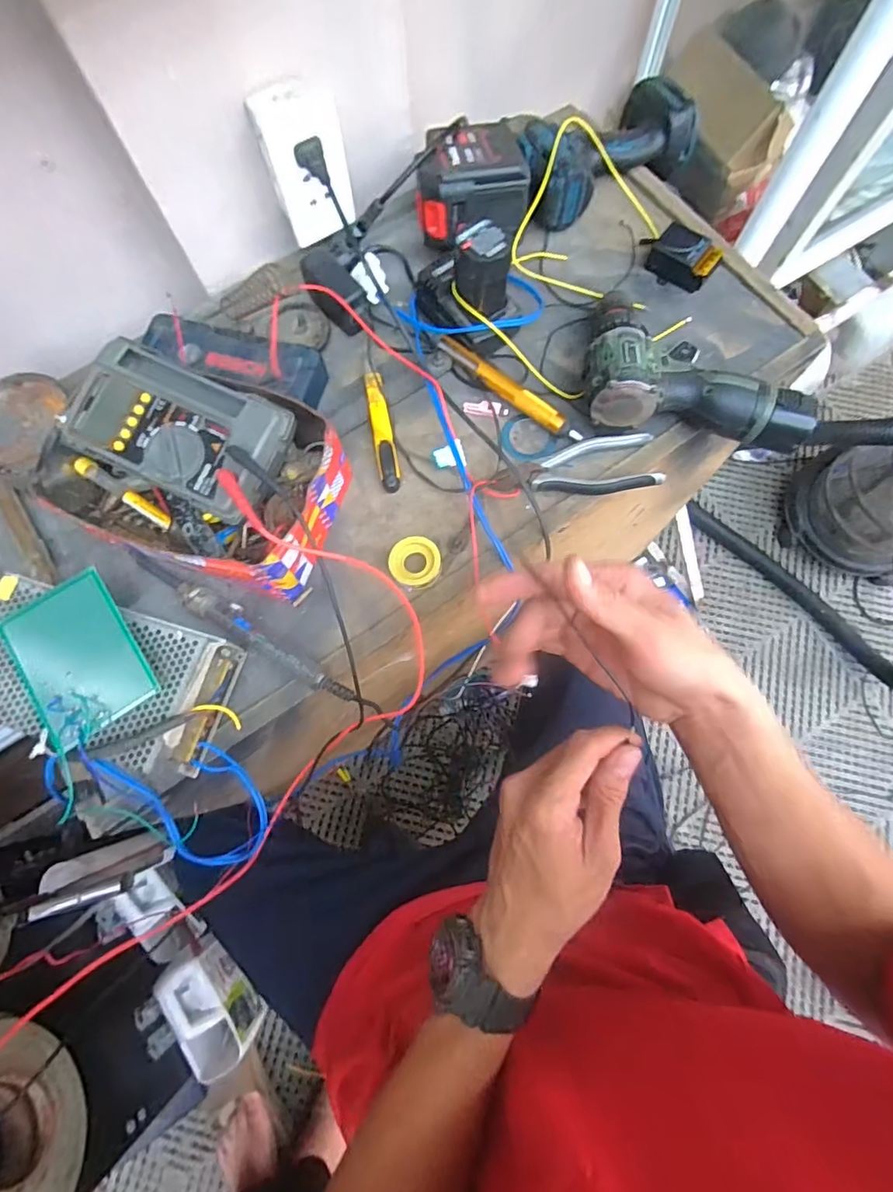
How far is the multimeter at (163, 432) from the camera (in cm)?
42.3
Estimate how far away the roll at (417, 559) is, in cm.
48.4
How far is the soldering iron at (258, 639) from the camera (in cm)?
46.6
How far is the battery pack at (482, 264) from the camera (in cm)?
49.7
